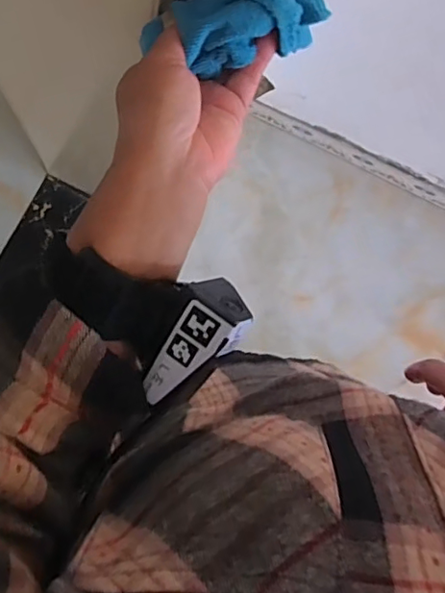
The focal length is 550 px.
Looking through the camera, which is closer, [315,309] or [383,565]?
[383,565]

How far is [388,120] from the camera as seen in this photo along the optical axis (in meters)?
1.140

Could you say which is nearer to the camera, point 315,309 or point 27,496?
point 27,496

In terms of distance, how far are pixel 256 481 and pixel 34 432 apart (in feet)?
0.330

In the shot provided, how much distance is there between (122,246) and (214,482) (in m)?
0.108

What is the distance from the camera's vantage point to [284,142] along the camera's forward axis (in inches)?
54.03

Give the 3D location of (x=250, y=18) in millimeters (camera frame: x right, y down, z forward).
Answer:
(17, -148, 267)

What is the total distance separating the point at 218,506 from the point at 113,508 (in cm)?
5.4

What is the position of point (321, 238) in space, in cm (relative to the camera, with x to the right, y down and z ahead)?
(23.2, -15.8, 135.3)

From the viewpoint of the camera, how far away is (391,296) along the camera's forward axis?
1.413 m

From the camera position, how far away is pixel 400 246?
1.416 m

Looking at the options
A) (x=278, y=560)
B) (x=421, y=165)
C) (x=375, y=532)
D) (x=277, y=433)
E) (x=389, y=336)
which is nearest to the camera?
(x=278, y=560)

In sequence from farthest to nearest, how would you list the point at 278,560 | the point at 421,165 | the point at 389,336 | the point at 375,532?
the point at 389,336 → the point at 421,165 → the point at 375,532 → the point at 278,560

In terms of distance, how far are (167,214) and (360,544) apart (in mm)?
152

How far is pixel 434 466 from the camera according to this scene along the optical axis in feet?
0.936

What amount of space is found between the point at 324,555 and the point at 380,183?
51.76 inches

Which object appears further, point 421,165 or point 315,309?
point 315,309

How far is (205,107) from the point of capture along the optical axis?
0.294 metres

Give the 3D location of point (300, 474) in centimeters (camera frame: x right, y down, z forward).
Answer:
(3.0, 6.7, 26.4)

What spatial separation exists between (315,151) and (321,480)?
1.227 meters

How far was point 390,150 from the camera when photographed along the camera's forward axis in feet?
4.117

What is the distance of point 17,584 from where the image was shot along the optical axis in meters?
0.239

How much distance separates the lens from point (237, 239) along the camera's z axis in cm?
131.4
